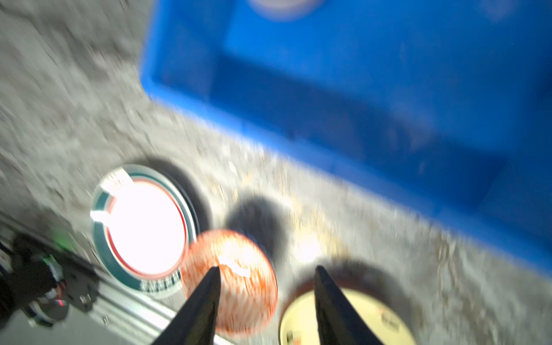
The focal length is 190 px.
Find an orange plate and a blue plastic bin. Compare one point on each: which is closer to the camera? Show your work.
Orange plate: pixel (223, 248), depth ~ 22.9 cm
Blue plastic bin: pixel (399, 92), depth ~ 20.7 cm
Depths: 20.7 < 22.9
Answer: blue plastic bin
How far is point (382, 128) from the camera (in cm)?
21.5
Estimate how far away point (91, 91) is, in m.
0.304
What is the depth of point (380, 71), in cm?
20.9
